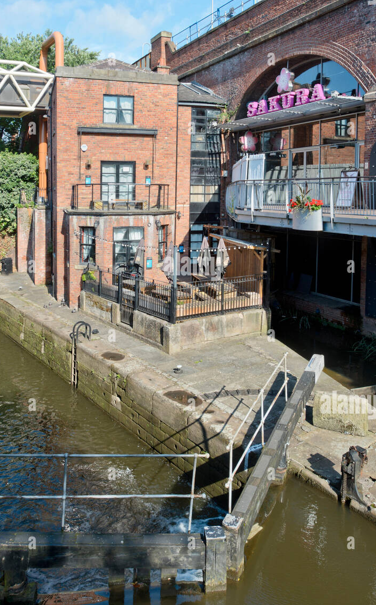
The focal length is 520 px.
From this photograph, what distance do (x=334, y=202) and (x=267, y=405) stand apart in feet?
25.1

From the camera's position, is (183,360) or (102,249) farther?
(102,249)

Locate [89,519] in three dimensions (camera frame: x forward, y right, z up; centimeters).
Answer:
(893, -166, -364)

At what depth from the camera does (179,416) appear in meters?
10.3

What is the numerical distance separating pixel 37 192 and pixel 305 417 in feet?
70.8

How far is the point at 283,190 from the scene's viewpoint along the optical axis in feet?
62.5

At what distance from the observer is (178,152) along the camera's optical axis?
22.6 m

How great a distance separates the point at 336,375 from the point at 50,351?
8583mm

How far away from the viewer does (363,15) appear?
49.8 feet

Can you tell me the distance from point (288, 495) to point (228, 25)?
71.9 ft

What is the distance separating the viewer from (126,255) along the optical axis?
64.3 ft

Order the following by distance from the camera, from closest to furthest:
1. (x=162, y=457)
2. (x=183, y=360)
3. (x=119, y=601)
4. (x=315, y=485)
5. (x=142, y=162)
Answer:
(x=119, y=601)
(x=315, y=485)
(x=162, y=457)
(x=183, y=360)
(x=142, y=162)

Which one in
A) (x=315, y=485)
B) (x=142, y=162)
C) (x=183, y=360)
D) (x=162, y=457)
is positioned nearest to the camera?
(x=315, y=485)

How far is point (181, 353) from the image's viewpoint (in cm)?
1384

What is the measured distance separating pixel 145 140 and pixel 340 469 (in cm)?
1655

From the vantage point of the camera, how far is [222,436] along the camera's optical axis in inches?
367

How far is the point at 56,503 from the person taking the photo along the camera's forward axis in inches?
375

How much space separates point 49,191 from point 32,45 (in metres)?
17.9

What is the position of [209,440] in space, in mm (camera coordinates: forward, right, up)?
(9534, 389, -2498)

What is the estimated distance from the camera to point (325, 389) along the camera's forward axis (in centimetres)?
1157

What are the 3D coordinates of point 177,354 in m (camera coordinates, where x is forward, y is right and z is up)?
(13.80, -0.29, -1.36)

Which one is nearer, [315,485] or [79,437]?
[315,485]

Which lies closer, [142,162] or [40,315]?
[40,315]
